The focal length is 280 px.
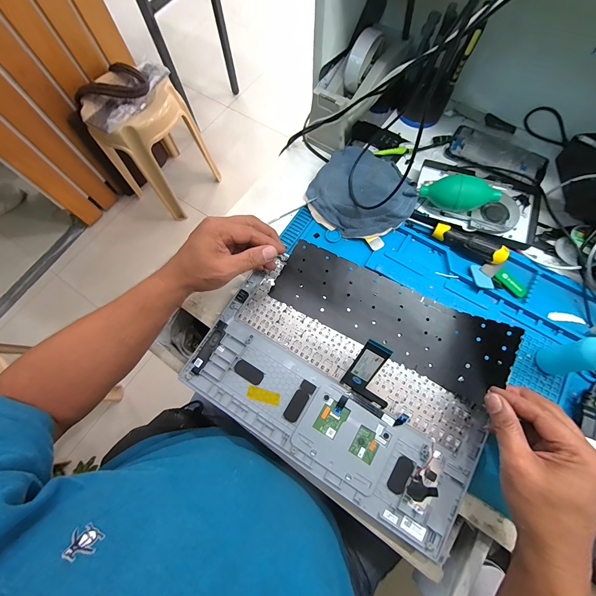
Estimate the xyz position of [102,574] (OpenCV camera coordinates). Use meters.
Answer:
(-0.121, 0.171, 0.176)

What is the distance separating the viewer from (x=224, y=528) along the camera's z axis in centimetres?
25.5

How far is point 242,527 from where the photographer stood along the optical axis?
265mm

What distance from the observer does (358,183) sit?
1.452 ft

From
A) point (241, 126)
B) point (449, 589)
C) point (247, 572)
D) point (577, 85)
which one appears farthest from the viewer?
point (241, 126)

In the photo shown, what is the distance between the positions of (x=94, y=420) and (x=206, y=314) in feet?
3.450

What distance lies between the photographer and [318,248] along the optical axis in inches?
16.61

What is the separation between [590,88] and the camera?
0.428m

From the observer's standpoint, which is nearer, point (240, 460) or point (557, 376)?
point (240, 460)

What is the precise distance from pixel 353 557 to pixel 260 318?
40.1 centimetres

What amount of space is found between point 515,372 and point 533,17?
509mm

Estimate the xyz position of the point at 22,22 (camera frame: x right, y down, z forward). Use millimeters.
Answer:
(-776, -776, 803)

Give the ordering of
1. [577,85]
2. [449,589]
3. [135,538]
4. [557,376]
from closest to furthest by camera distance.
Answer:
[135,538]
[449,589]
[557,376]
[577,85]

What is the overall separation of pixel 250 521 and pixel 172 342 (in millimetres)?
295

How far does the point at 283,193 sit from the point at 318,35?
0.215 meters

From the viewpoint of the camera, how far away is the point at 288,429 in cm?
35.4

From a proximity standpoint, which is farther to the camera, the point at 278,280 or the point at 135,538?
the point at 278,280

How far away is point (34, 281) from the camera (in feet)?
4.482

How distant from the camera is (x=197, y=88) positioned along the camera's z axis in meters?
1.554

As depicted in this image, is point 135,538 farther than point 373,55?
No

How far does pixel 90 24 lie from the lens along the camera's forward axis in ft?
3.161

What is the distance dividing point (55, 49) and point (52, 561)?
1.335 metres

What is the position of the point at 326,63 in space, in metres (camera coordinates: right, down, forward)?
(0.043, -0.361, 0.438)
